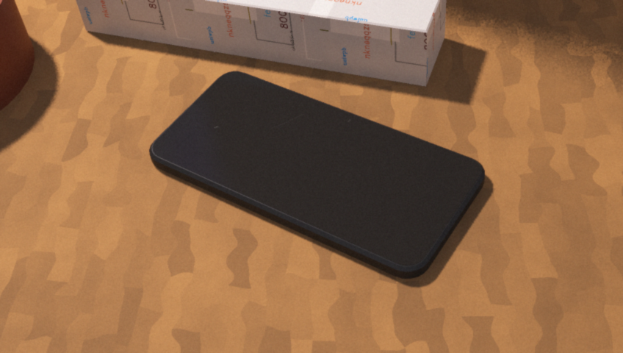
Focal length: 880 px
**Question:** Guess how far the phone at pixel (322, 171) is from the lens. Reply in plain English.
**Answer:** 0.404 metres, roughly.

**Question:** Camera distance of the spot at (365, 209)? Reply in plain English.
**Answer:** Approximately 0.387 metres.

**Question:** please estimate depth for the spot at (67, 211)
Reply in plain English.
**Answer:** Estimated at 0.412 metres.

